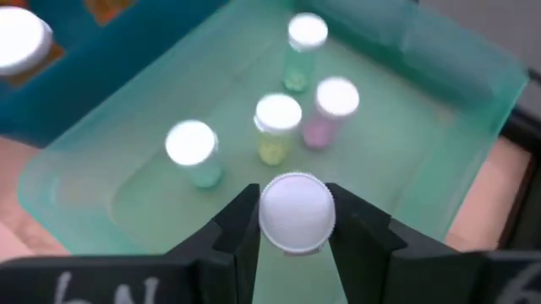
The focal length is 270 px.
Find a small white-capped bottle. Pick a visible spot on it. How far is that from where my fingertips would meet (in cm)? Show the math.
Where the fingertips would meet: pixel (296, 199), depth ~ 10.9 cm
Small white-capped bottle: pixel (192, 138), depth ~ 14.5 cm
Ahead = object depth - fingertip depth = 14.5 - 10.9 = 3.6 cm
Right of the fingertips ~ -5.2 cm
Down from the fingertips ~ -2.6 cm
Straight-line distance = sqrt(ahead**2 + right**2 + down**2) = sqrt(3.6**2 + (-5.2)**2 + (-2.6)**2) = 6.8 cm
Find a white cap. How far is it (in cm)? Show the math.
Position in the image: (297, 215)
Edges: (297, 173), (297, 254)
Size in the image = 254 - 173 = 81 px
Actual size ~ 2.7 cm
Depth = focal length * actual size / size in the image = 270 * 2.7 / 81 = 9.0 cm
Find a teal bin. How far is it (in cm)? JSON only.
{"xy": [183, 62], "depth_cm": 23.1}
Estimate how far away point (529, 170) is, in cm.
21.5
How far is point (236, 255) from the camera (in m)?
0.060
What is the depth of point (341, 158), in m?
0.206
